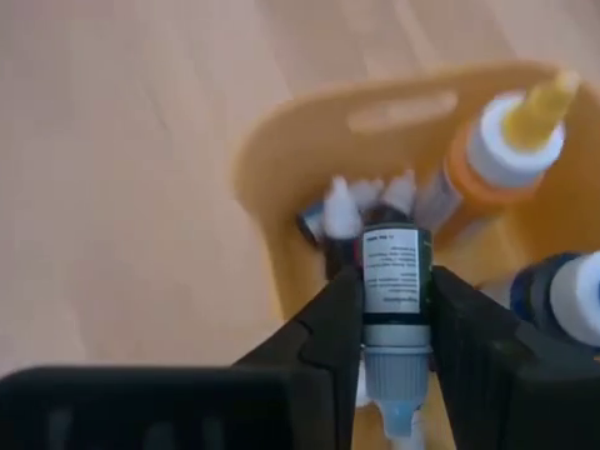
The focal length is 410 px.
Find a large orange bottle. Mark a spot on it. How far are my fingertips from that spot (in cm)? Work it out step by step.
Where the fingertips would meet: at (391, 292), depth ≈ 10.9 cm
Large orange bottle: at (505, 149), depth ≈ 12.6 cm
Forward = object depth - fingertip depth = 12.6 - 10.9 = 1.7 cm
Right of the fingertips ≈ 3.7 cm
Down from the fingertips ≈ -4.2 cm
Total distance = sqrt(forward^2 + right^2 + down^2) = sqrt(1.7^2 + 3.7^2 + (-4.2)^2) = 5.8 cm
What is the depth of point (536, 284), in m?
0.135
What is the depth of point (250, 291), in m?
0.205
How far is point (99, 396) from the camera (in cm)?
3.4
